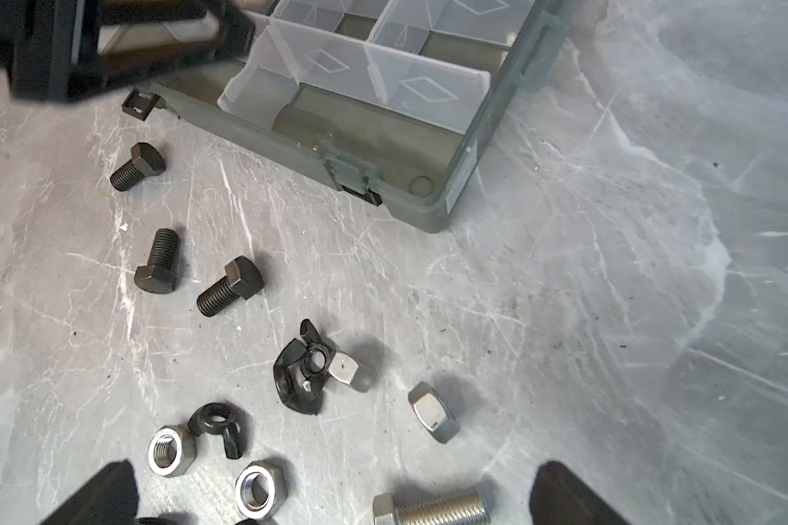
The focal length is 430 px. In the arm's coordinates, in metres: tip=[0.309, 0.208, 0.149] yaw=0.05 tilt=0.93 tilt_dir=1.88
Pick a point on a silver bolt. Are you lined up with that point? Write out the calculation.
Silver bolt: pixel (428, 519)
Where the gripper would land if lowered vertically: (417, 459)
Error right in the picture: about 0.005 m
Error up in the picture: about -0.021 m
Picture right, in the arm's axes = (cos(yaw), sin(yaw)) = (cos(0.05), sin(0.05)) = (0.999, 0.050)
Picture up, in the arm's axes = (-sin(yaw), cos(yaw)) = (-0.050, 0.999)
Move = error right * picture right + error up * picture up = 0.005 * (0.999, 0.050) + (-0.021) * (-0.050, 0.999) = (0.006, -0.021) m
Target = tip + move = (0.309, 0.208) + (0.006, -0.021) = (0.315, 0.187) m
Length of the move = sqrt(0.006^2 + (-0.021)^2) = 0.022 m
Lined up (within 0.02 m)? 0.022 >= 0.02, so no
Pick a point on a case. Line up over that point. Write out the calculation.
Case: pixel (449, 179)
Where the gripper would land if lowered vertically: (417, 459)
Error right in the picture: about 0.033 m
Error up in the picture: about 0.118 m
Picture right, in the arm's axes = (cos(yaw), sin(yaw)) = (cos(0.05), sin(0.05)) = (0.999, 0.050)
Picture up, in the arm's axes = (-sin(yaw), cos(yaw)) = (-0.050, 0.999)
Move = error right * picture right + error up * picture up = 0.033 * (0.999, 0.050) + 0.118 * (-0.050, 0.999) = (0.027, 0.120) m
Target = tip + move = (0.309, 0.208) + (0.027, 0.120) = (0.336, 0.328) m
Length of the move = sqrt(0.027^2 + 0.120^2) = 0.123 m
Lined up before the move (within 0.02 m)? 0.123 >= 0.02, so no
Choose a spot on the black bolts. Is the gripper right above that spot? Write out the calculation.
Black bolts: pixel (157, 258)
Where the gripper would land if lowered vertically: (417, 459)
Error right in the picture: about -0.162 m
Error up in the picture: about 0.116 m
Picture right, in the arm's axes = (cos(yaw), sin(yaw)) = (cos(0.05), sin(0.05)) = (0.999, 0.050)
Picture up, in the arm's axes = (-sin(yaw), cos(yaw)) = (-0.050, 0.999)
Move = error right * picture right + error up * picture up = -0.162 * (0.999, 0.050) + 0.116 * (-0.050, 0.999) = (-0.168, 0.108) m
Target = tip + move = (0.309, 0.208) + (-0.168, 0.108) = (0.141, 0.316) m
Length of the move = sqrt((-0.168)^2 + 0.108^2) = 0.200 m
Lined up (within 0.02 m)? 0.200 >= 0.02, so no
